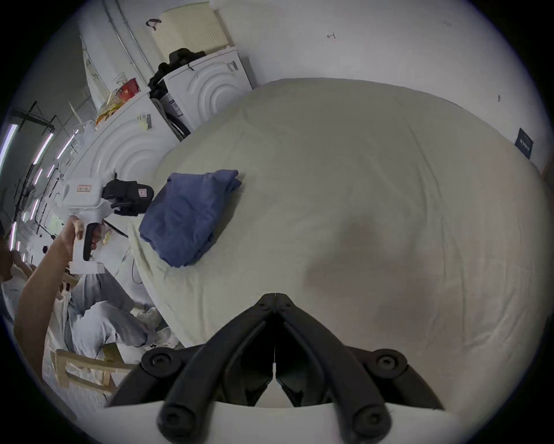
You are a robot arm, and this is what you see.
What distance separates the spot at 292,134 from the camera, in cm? 33.9 cm
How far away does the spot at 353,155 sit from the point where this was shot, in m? 0.251 m
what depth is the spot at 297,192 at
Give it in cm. 24.7 cm
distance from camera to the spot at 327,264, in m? 0.181 m
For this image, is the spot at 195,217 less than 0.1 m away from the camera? No
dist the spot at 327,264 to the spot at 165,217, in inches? 10.9 in
